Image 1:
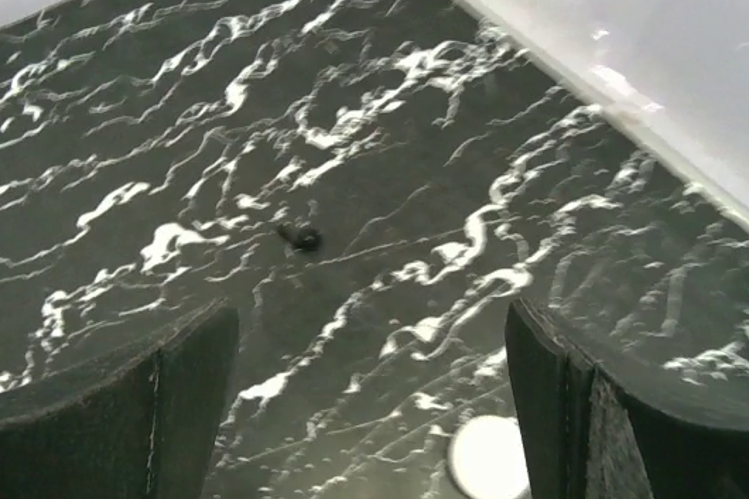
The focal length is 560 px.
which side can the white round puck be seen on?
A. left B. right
B
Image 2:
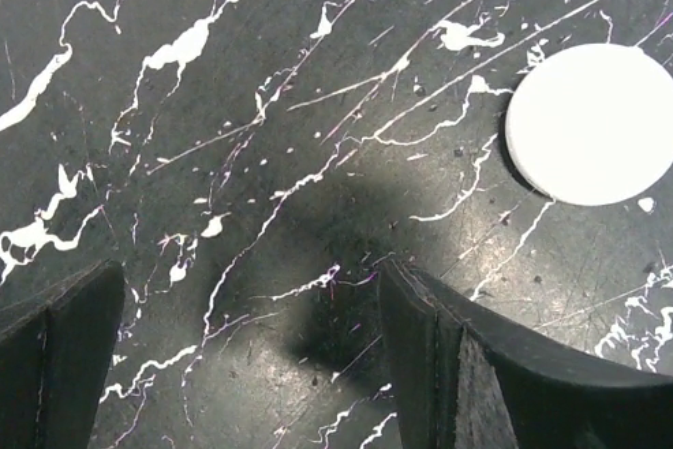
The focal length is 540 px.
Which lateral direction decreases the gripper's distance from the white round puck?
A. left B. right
B
